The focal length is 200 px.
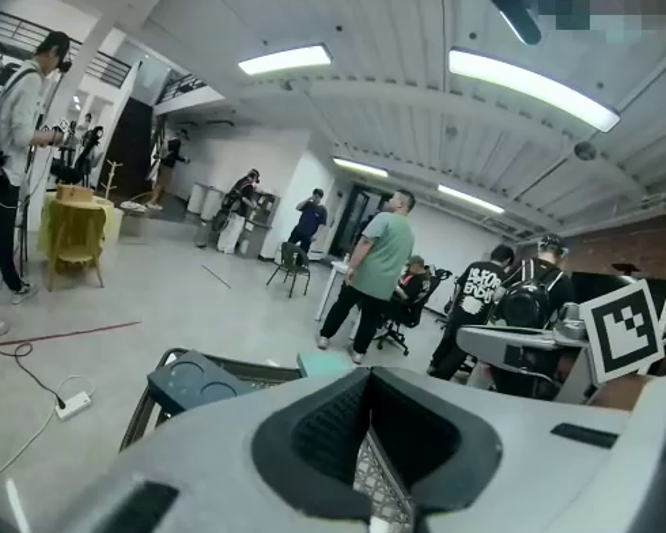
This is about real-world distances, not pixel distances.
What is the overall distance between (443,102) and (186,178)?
20.840 ft

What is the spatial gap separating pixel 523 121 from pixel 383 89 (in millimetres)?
1557

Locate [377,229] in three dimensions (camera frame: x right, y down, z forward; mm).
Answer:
(361, -313, 1654)

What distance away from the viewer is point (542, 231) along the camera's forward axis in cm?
287.2

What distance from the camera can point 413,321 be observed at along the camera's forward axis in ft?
7.93

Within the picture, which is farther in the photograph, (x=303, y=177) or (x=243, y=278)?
(x=303, y=177)

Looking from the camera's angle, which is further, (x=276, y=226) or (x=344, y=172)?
(x=344, y=172)

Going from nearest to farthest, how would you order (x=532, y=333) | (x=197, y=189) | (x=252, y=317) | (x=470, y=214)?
(x=532, y=333) → (x=252, y=317) → (x=470, y=214) → (x=197, y=189)

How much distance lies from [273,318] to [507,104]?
3312 millimetres

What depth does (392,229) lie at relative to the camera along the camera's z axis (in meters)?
1.67

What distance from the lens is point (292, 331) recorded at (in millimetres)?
2166

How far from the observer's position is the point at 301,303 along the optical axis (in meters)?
2.87

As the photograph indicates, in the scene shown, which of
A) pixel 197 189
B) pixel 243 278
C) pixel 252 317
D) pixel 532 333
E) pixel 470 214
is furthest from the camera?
pixel 197 189

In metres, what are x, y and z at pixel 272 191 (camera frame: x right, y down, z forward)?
(-1.267, -1.539, 4.104)

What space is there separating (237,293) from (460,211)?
14.838 feet

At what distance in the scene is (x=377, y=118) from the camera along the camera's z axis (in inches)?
105.22

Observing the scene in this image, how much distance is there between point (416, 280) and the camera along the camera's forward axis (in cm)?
234.5

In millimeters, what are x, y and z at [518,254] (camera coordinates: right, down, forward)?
(4280, -287, 3612)

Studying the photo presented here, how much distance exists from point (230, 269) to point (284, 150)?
8.774ft

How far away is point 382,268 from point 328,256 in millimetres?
3609

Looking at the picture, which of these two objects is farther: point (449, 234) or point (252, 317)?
point (449, 234)

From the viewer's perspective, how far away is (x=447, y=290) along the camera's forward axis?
4.24 m

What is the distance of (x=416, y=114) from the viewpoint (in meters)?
2.17
